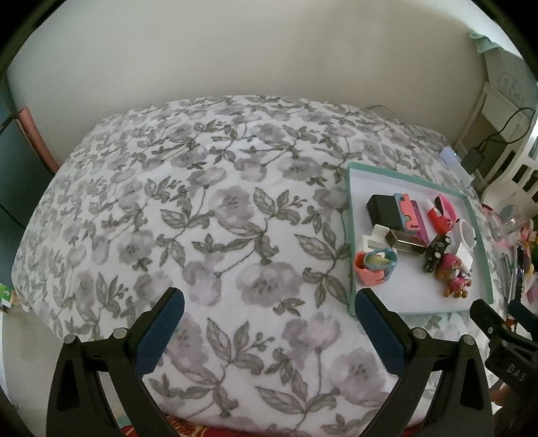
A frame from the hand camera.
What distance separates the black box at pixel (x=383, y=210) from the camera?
~25.3 cm
